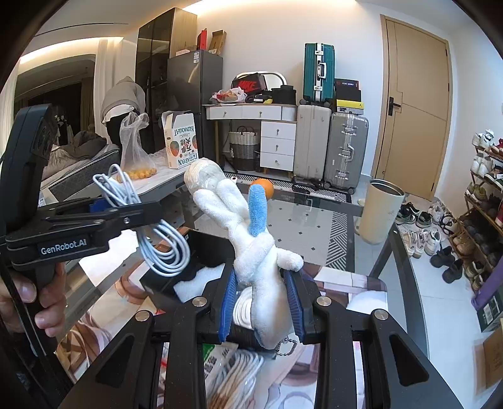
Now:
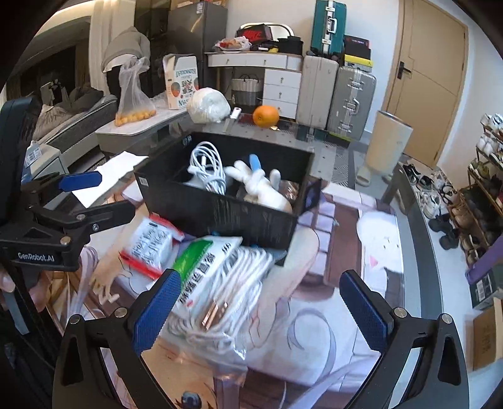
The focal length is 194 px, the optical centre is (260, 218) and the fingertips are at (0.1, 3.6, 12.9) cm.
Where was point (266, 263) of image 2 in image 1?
[258, 364]
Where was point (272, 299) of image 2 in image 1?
[265, 387]
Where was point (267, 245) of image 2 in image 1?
[259, 348]
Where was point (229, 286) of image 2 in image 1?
[229, 383]
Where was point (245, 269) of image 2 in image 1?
[242, 370]
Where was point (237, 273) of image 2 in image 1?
[235, 373]
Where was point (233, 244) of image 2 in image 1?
[231, 350]
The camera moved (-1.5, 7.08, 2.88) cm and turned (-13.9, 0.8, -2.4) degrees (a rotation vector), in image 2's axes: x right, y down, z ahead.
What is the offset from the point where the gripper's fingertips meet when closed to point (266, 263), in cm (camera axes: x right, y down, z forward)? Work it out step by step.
In image 1: (258, 364)
Lens distortion: too large to triangulate
Depth by eye ≈ 16.1 cm
Right of the camera = (x − centre x) × depth / focal length = (266 − 260) × 16.1 / 194 = 0.5 cm
Down from the camera = (y − centre y) × depth / focal length = (263 − 218) × 16.1 / 194 = 3.7 cm
Offset = (right, down, depth) − fingertips = (0.5, 3.7, 16.1) − (0.1, 3.6, 12.9) = (0.4, 0.1, 3.2) cm
Between the fingers? no
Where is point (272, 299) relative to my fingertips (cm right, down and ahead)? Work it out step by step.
In image 1: (265, 387)
Lens distortion: too large to triangulate
Depth by eye ≈ 16.9 cm
Right of the camera ≈ 1.1 cm
Down from the camera ≈ 7.6 cm
Offset = (right, down, depth) − fingertips = (1.1, 7.6, 16.9) − (0.1, 3.6, 12.9) = (1.0, 4.0, 4.0) cm
Between the fingers? no
